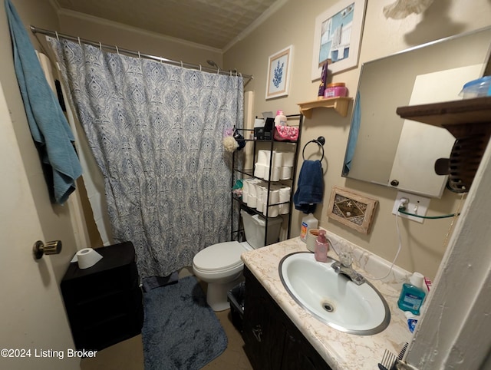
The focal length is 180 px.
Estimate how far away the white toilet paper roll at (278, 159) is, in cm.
128.4
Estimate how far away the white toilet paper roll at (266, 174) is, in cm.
132.7
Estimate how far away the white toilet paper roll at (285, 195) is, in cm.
137.3
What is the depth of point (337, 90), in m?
0.97
